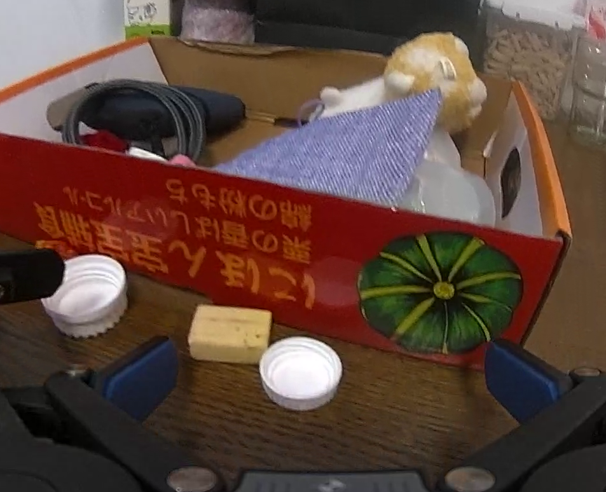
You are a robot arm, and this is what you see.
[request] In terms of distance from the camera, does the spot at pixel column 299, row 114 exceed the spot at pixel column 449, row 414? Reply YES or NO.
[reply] YES
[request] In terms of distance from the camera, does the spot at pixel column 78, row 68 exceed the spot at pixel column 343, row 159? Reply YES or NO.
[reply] YES
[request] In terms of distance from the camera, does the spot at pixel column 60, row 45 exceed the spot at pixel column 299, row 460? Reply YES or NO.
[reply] YES
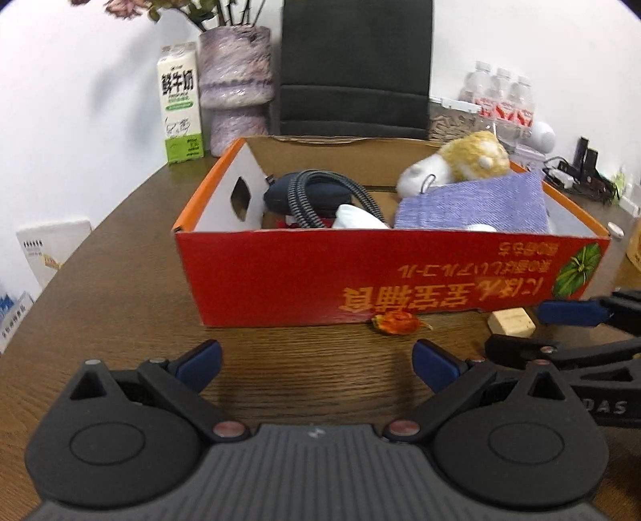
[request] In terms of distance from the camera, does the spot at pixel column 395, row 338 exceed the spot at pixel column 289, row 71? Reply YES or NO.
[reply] NO
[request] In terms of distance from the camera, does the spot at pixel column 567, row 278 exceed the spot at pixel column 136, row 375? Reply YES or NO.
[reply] YES
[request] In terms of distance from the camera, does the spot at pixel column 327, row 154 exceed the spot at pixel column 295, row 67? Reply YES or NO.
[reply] NO
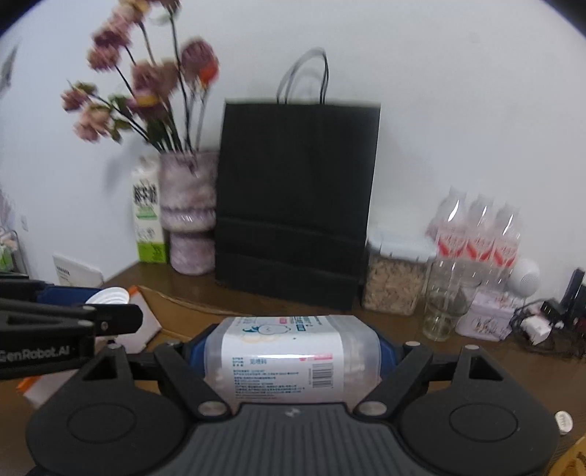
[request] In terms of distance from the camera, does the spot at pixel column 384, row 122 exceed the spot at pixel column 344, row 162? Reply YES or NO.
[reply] YES
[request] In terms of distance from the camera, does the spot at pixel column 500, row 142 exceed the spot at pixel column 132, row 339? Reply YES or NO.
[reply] YES
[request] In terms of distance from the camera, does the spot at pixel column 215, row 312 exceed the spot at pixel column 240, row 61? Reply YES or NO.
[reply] NO
